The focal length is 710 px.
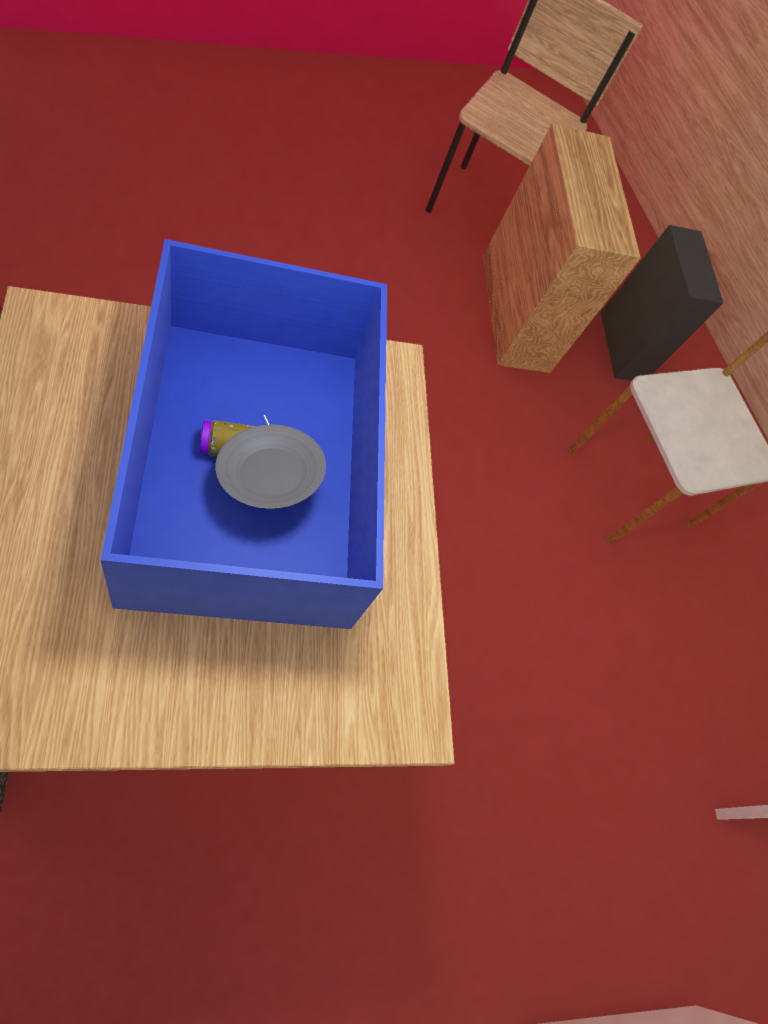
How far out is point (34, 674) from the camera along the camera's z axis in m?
1.087

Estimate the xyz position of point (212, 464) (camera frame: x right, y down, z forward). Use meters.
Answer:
(-0.318, -0.088, 1.311)

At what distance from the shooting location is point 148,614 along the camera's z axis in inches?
46.05

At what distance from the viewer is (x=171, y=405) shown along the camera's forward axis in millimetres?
1341

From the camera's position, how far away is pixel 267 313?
137.9 cm

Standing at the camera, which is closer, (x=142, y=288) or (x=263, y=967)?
(x=263, y=967)

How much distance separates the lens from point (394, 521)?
136.4 cm

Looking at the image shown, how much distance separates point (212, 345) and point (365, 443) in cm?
40.5

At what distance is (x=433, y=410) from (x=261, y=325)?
4.290ft

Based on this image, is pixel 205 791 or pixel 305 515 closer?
pixel 305 515

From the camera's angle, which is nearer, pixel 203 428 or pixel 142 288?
pixel 203 428

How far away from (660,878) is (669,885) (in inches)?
1.30

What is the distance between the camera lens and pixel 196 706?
1.129 m

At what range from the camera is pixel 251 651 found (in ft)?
3.898

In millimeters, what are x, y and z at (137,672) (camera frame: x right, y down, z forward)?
(-393, 256, 1127)

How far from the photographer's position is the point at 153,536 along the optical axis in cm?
122.5

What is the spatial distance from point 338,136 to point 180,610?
270.9cm
